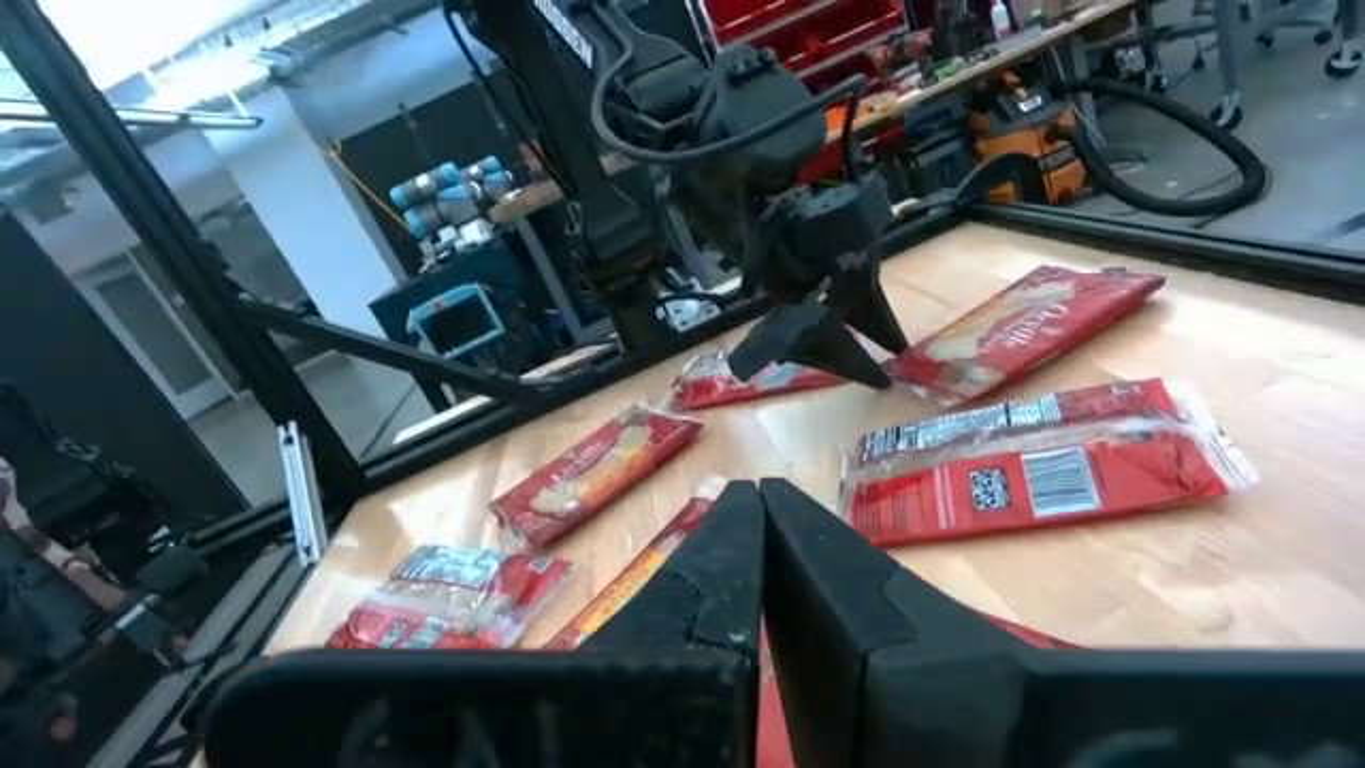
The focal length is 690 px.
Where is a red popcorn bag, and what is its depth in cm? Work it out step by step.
Location: (1058, 306)
Endpoints: (915, 388), (1122, 269)
Apparent size = sqrt((1122 - 915)^2 + (388 - 269)^2) = 239 px
Real size: about 16.4 cm
Distance from the camera = focal length * real size / apparent size = 690 * 16.4 / 239 = 47.3 cm
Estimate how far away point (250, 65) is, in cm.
399.9
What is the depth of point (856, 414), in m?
0.462
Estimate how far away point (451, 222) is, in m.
2.540
